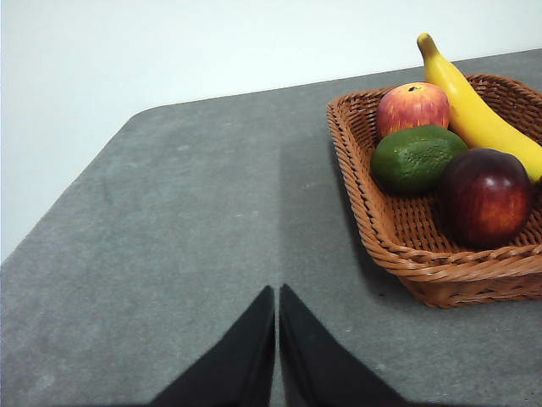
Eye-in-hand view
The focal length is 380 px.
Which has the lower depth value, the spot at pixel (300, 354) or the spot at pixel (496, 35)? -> the spot at pixel (300, 354)
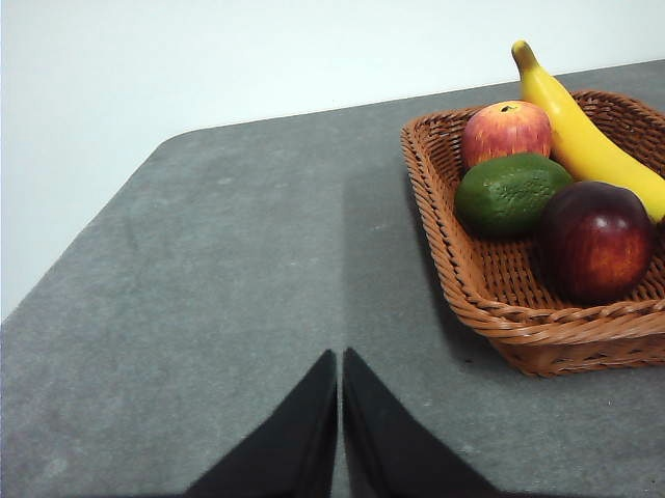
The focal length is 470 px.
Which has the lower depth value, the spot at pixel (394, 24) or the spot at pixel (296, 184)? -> the spot at pixel (296, 184)
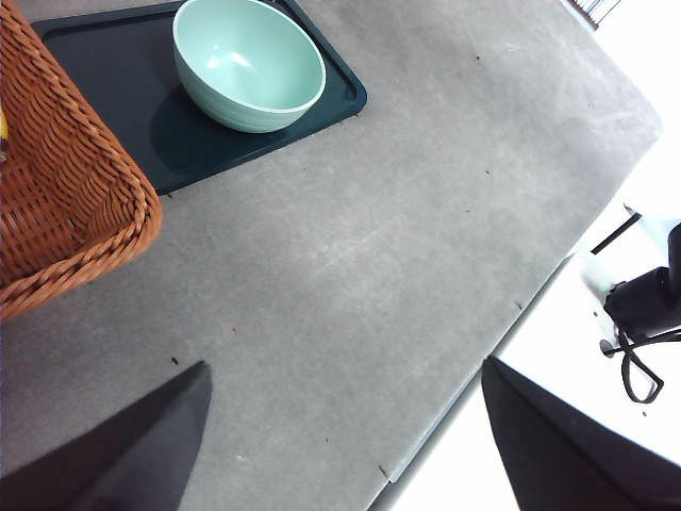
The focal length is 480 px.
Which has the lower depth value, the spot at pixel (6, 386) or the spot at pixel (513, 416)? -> the spot at pixel (513, 416)
